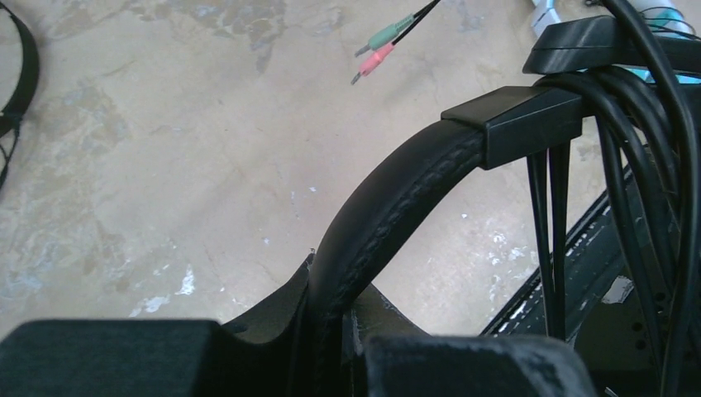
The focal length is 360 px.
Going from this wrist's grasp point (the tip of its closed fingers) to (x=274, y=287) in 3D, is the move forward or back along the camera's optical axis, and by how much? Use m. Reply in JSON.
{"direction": "forward", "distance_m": 0.210}

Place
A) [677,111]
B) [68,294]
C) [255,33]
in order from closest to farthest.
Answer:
[677,111] → [68,294] → [255,33]

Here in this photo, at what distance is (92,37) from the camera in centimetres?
37.6

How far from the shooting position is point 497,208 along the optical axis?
1.284 ft

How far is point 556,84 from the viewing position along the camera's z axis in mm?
84

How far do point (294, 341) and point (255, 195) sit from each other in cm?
30.9

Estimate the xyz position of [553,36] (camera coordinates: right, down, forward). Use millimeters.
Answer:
(48, -40, 85)

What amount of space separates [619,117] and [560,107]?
0.044 feet

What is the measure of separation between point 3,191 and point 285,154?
0.908 ft

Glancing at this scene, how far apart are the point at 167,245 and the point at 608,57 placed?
0.377 meters

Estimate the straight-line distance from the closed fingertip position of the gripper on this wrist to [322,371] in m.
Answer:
0.066

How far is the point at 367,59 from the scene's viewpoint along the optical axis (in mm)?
399

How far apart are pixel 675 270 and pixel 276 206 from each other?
32.7 cm

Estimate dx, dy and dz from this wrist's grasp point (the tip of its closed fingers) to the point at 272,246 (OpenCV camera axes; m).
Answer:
(-0.078, 0.021, 0.215)

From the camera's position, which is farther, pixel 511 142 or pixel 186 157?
pixel 186 157

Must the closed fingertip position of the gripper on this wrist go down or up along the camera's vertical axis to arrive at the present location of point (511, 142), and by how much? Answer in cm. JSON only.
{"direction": "up", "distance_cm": 3.8}

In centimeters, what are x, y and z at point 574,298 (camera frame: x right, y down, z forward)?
(23.6, 10.4, 38.0)

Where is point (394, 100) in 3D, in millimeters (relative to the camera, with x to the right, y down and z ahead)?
(43, -113, 398)

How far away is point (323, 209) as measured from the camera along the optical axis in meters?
0.373

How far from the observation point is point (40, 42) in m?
0.370

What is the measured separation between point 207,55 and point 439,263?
33.7 centimetres

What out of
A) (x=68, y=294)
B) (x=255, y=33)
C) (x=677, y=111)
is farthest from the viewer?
(x=255, y=33)

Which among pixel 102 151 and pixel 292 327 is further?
pixel 102 151

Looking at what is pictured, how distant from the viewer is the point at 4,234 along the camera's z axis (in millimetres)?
341

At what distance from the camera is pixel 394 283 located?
1.214 feet

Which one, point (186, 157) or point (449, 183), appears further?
point (186, 157)

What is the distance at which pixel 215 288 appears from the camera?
0.353 meters
